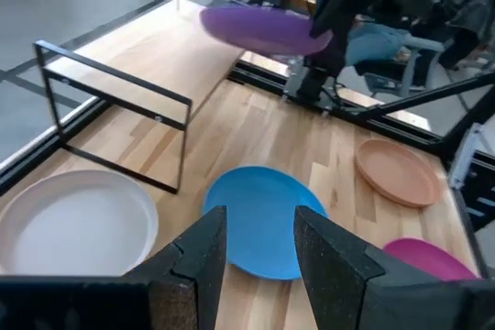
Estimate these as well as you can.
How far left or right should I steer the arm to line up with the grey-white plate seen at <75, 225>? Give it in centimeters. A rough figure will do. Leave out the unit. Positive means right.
-23
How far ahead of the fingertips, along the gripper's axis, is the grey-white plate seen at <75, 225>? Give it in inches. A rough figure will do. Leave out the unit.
10
